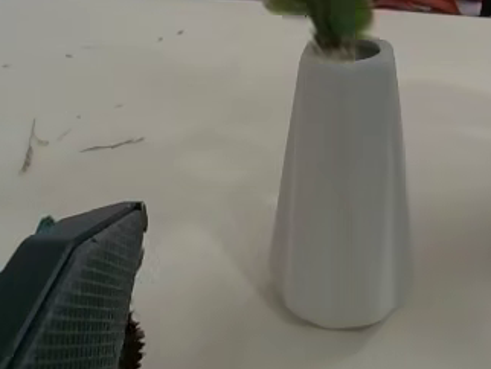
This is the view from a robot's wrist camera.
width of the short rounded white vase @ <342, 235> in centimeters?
Just about 6.0cm.
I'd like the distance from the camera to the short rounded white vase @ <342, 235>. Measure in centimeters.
Estimated at 29.1cm.
